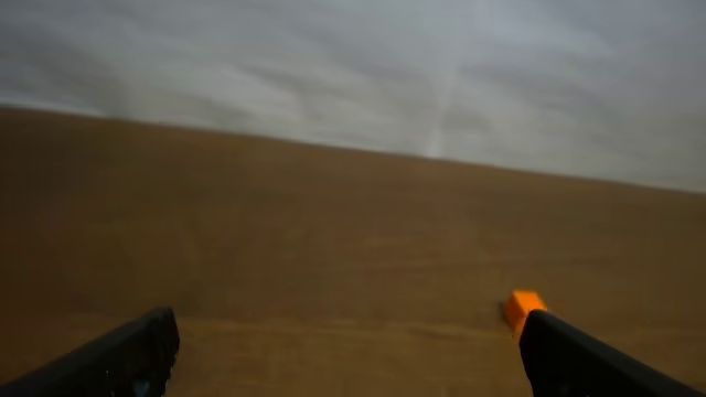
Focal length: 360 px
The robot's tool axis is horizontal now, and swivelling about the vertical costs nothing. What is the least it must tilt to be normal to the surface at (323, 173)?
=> 90°
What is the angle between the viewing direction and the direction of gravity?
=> 60°
